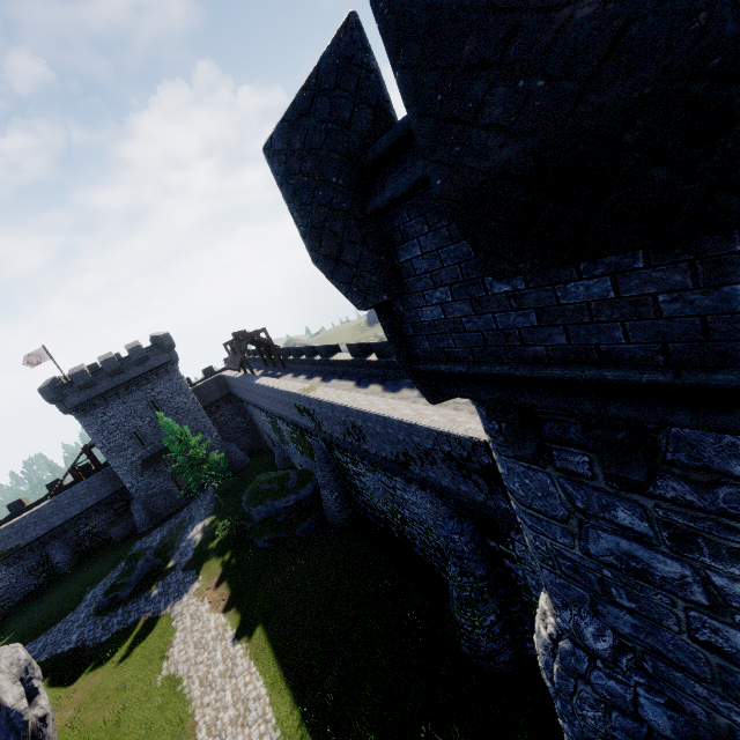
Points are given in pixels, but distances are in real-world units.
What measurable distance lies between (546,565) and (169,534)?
126ft

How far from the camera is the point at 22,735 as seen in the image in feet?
49.8

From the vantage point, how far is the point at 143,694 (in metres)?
19.2

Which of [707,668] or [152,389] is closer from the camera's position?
[707,668]

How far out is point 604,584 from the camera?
4355 mm

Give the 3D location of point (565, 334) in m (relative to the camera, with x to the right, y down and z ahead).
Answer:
(1.37, -0.25, 2.58)

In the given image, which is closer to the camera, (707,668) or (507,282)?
(507,282)

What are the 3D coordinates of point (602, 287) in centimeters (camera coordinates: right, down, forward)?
(141, -50, 223)

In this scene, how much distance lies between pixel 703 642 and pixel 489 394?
320 centimetres

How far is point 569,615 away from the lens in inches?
200

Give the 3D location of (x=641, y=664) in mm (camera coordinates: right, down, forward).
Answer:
(3341, 3626, 4559)

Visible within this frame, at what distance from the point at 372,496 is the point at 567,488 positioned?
60.3 ft

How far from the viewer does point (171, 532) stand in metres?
34.9

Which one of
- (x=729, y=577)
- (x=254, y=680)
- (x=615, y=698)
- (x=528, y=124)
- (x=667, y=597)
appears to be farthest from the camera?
(x=254, y=680)

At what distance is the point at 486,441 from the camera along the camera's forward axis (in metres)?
9.30

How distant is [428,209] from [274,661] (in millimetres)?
22193

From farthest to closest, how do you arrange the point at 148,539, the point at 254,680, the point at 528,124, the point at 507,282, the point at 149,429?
the point at 149,429 → the point at 148,539 → the point at 254,680 → the point at 507,282 → the point at 528,124

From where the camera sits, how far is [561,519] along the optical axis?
14.4 ft

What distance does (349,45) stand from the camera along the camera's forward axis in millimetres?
3068

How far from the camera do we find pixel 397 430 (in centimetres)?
1306

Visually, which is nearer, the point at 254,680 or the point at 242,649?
the point at 254,680

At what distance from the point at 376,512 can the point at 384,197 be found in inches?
858

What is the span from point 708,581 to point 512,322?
2.92 m
